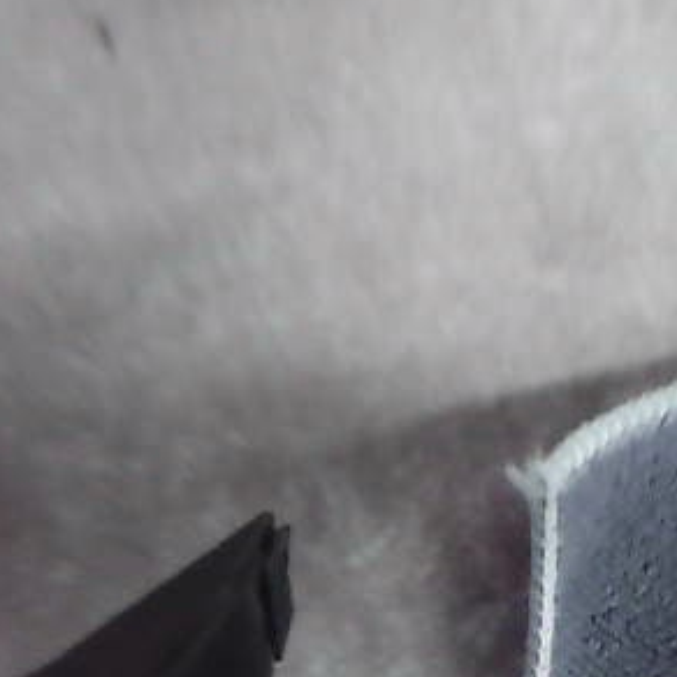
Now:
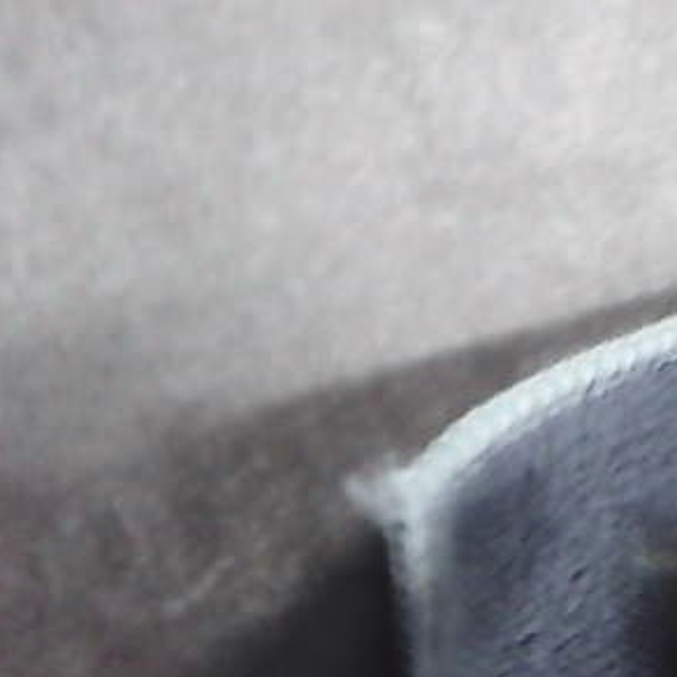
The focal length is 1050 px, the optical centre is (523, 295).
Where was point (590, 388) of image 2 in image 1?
[664, 418]
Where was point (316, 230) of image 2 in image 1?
[462, 284]
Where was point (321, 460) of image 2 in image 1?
[460, 459]
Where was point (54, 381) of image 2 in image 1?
[283, 386]
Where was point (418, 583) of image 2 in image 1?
[550, 547]
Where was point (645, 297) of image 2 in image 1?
out of view
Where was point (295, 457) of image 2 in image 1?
[444, 456]
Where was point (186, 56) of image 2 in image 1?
[376, 148]
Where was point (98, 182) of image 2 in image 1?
[315, 240]
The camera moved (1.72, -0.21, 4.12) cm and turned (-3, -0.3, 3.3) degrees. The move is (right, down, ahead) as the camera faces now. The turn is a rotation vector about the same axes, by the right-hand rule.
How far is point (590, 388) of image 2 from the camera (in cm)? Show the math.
Match in image 1: (664, 418)
Lens distortion: small
Without the rotation = (664, 418) rotated by (3, 0.3, -3.3) degrees = (674, 354)
Disparity in x = 674 − 590 = 84 px
Pixels from centre = 674 − 523 = 151 px
Depth = (focal length × move right − pixels from centre × move ahead) / disparity = (1050 × 1.72 − 151 × 4.12) / 84 = (1806 − 622.12) / 84 = 1183.88 / 84 = 14.1 cm
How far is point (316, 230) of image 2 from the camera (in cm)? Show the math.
Match in image 1: (462, 284)
Lens distortion: small
Without the rotation = (462, 284) rotated by (3, 0.3, -3.3) degrees = (465, 232)
Disparity in x = 465 − 316 = 149 px
Pixels from centre = 465 − 523 = -58 px
Depth = (focal length × move right − pixels from centre × move ahead) / disparity = (1050 × 1.72 − (-58) × 4.12) / 149 = (1806 − (-238.96)) / 149 = 2044.96 / 149 = 13.7 cm
